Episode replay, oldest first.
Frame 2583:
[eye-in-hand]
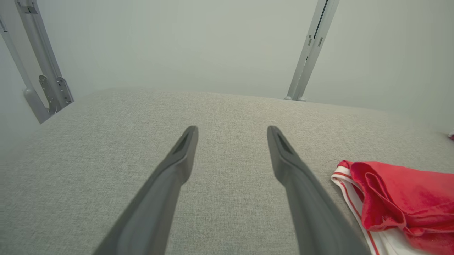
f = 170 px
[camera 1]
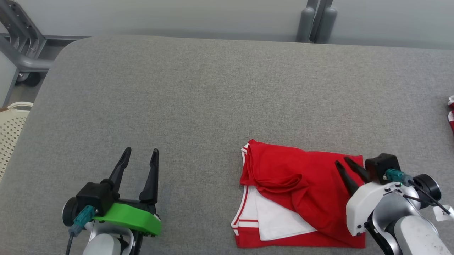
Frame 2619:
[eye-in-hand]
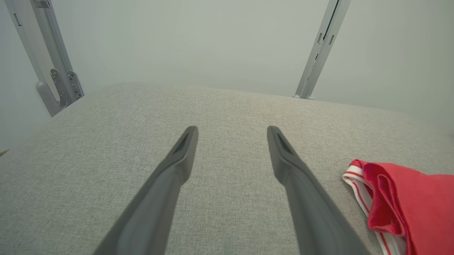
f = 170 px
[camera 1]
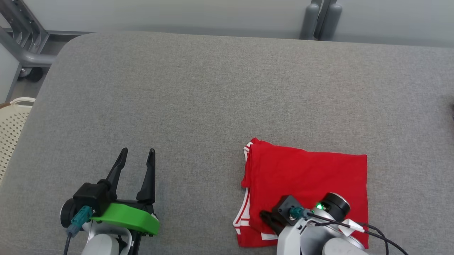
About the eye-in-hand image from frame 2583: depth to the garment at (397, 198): 7.0 inches.
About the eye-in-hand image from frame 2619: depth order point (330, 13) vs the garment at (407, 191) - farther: Point (330, 13).
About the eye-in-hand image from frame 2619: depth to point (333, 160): 10.2 inches.
